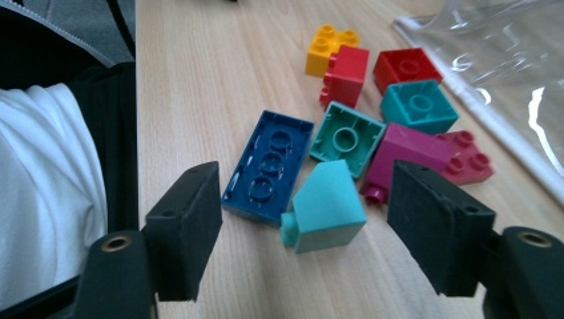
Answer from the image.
> If you listed the objects in the order a Hebrew reader scans a line, which comes first, the teal square brick at pixel (419, 104) or the yellow-orange brick at pixel (326, 45)?
The teal square brick.
> If a strip of tape covers one side edge of the picture far enough to hide the dark blue long brick at pixel (269, 165) but not the teal square brick at pixel (419, 104), which edge is it on: right or left?
Left.
